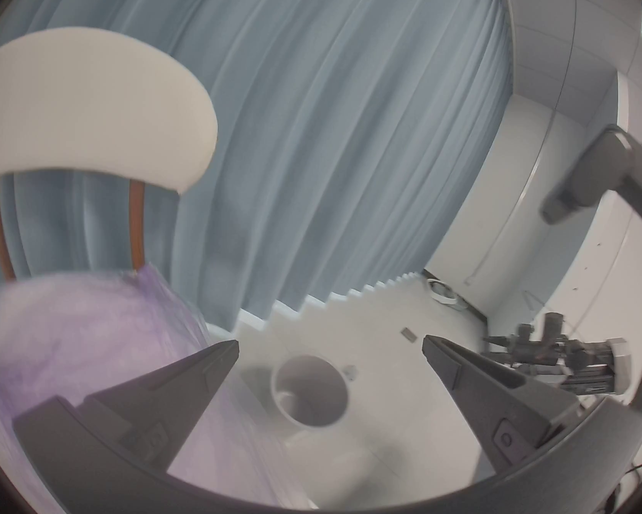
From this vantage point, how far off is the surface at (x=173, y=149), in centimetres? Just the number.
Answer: 19.0
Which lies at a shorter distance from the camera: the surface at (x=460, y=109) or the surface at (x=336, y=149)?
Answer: surface at (x=336, y=149)
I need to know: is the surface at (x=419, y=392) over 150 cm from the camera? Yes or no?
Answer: no
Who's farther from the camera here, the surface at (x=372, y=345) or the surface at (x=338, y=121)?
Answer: surface at (x=372, y=345)
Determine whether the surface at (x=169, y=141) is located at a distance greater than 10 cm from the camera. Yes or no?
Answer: yes
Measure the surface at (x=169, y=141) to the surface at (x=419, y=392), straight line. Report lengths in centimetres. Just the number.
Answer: 125.8
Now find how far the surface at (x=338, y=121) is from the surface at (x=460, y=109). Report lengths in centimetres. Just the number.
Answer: 98.2
